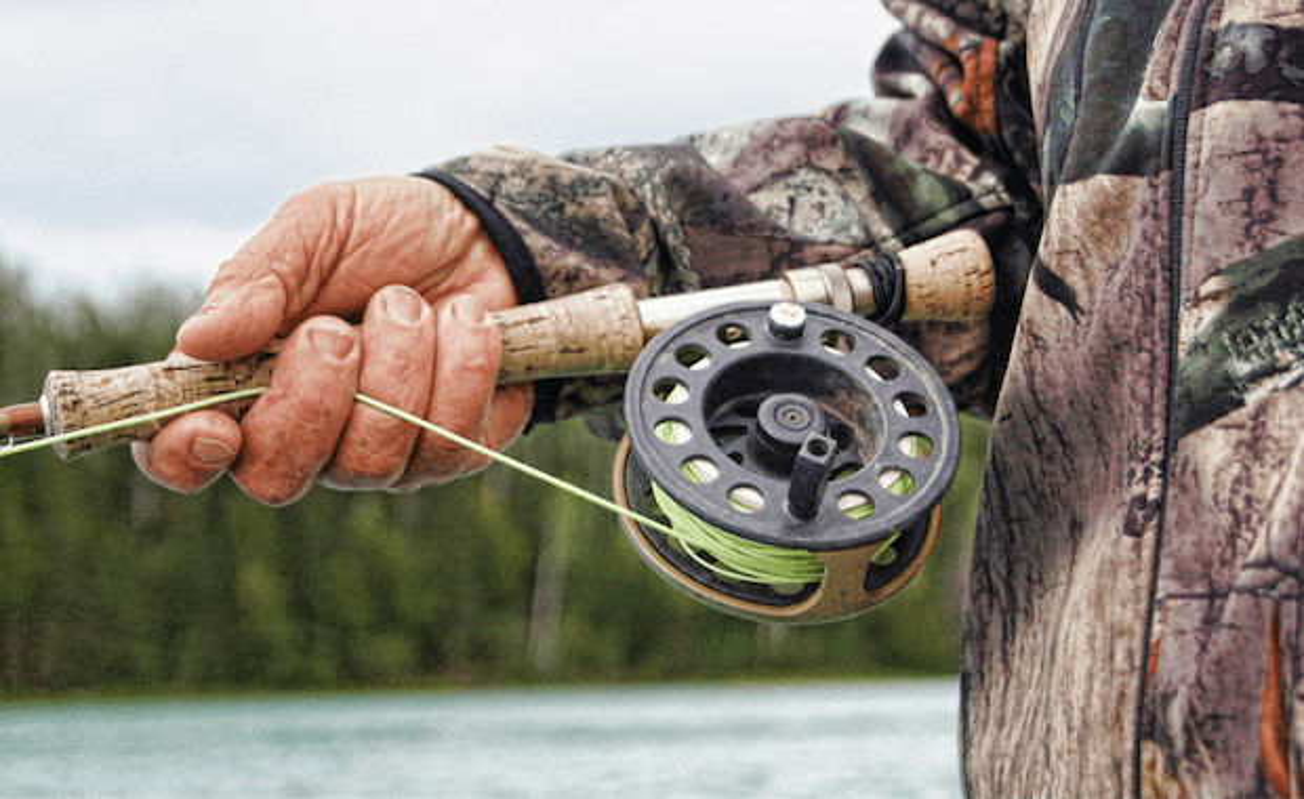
How wide do my fingers need to spread to hold the reel spool (mm)?
A gripper closing on the reel spool needs an opening of about 90 millimeters.
How long is the cork rod grip located at (524,341), as best you can tell (mm)?
Tip to tip, the cork rod grip located at (524,341) measures about 284 millimeters.
which one is more distant the jacket cuff or the reel spool
Of the two, the jacket cuff and the reel spool, the farther is the jacket cuff.
